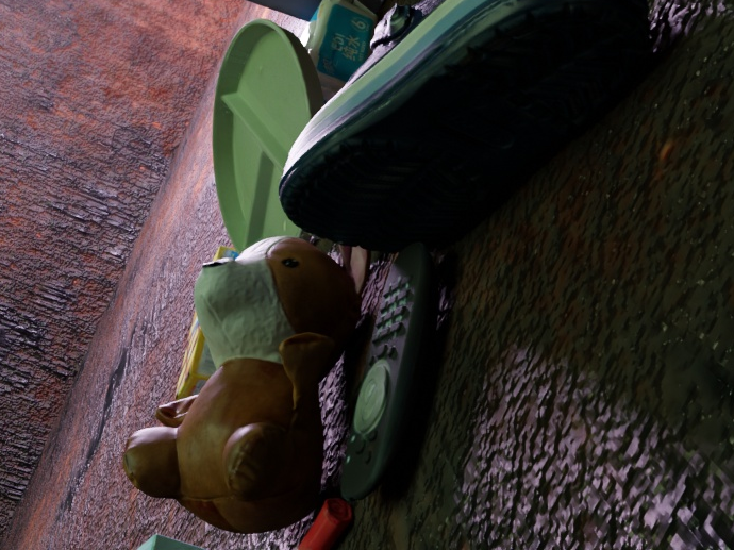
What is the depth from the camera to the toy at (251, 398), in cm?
59.9
